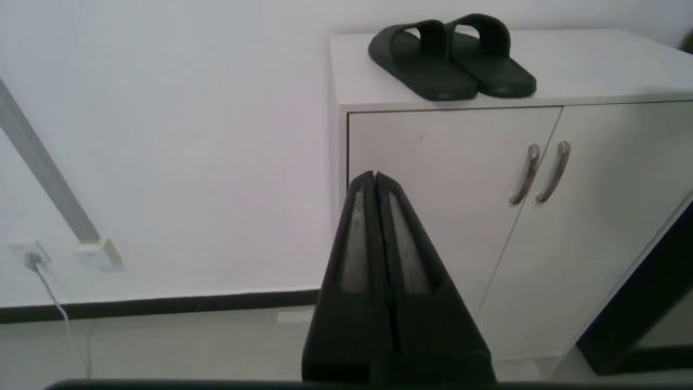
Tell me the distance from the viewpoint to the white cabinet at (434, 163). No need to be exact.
about 0.39 metres
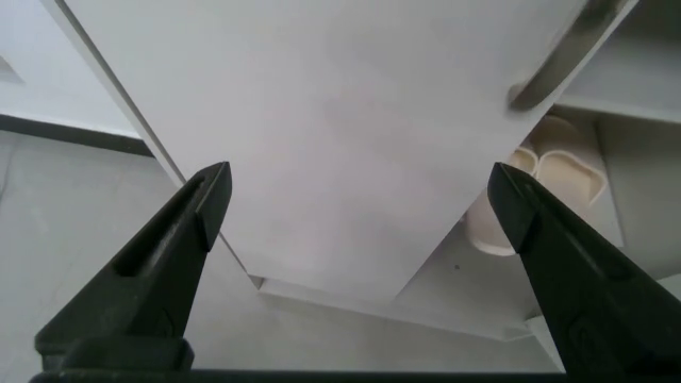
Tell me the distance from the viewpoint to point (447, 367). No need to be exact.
about 0.64 metres
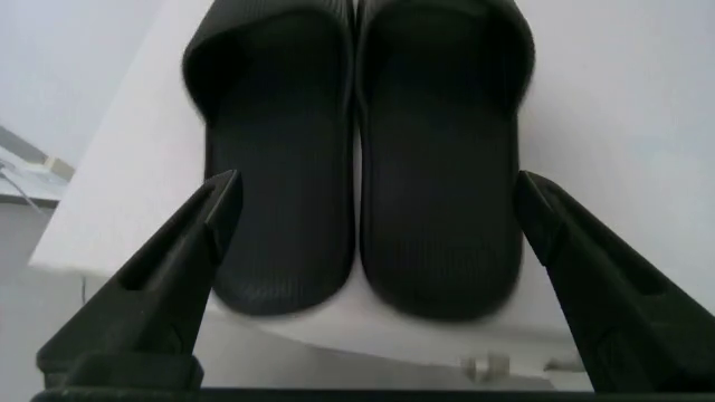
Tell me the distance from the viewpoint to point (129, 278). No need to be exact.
about 0.08 metres
